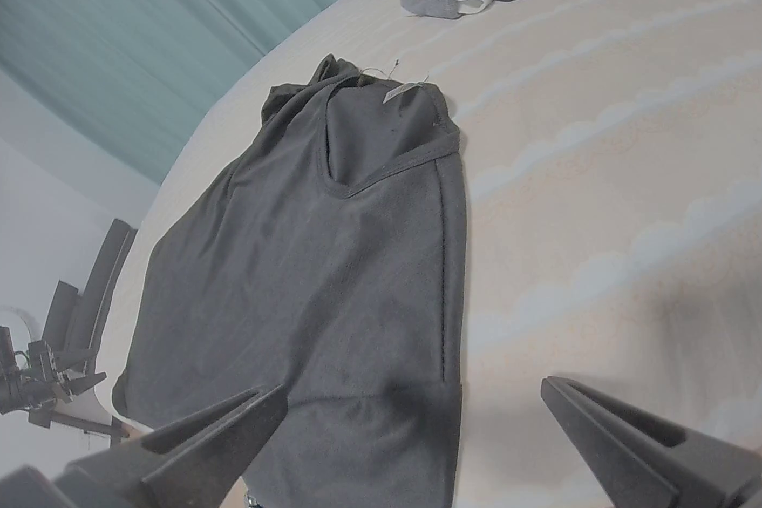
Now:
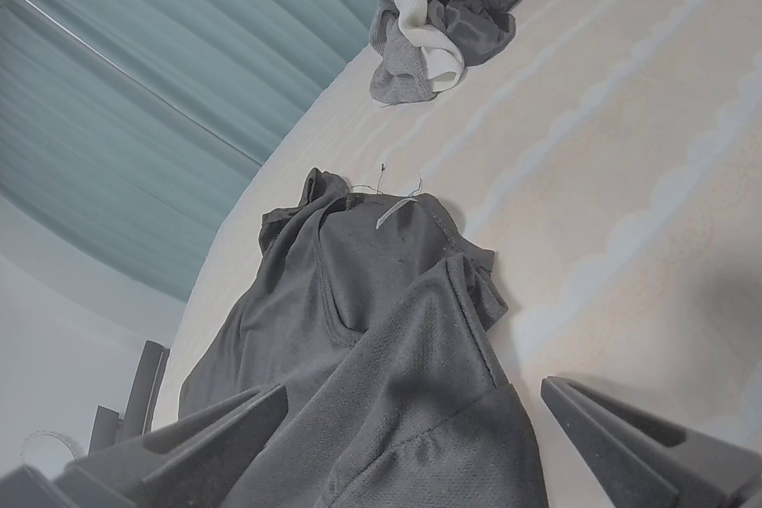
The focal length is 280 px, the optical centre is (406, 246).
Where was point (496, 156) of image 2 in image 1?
[494, 70]
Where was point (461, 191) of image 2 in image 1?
[459, 89]
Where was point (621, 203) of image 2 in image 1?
[576, 115]
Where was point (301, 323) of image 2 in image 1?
[294, 175]
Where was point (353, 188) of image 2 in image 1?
[366, 72]
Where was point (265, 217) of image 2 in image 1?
[273, 90]
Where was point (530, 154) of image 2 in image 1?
[521, 72]
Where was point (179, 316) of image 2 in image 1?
[152, 196]
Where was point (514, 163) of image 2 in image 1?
[507, 77]
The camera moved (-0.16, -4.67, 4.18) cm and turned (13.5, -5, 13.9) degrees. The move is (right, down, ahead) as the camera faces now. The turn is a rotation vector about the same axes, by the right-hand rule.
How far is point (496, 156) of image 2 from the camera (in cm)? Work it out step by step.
In image 1: (494, 70)
Lens distortion: too large to triangulate
Depth by eye ≈ 17.6 cm
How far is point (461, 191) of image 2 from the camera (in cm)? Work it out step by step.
In image 1: (459, 89)
Lens distortion: too large to triangulate
Depth by eye ≈ 18.3 cm
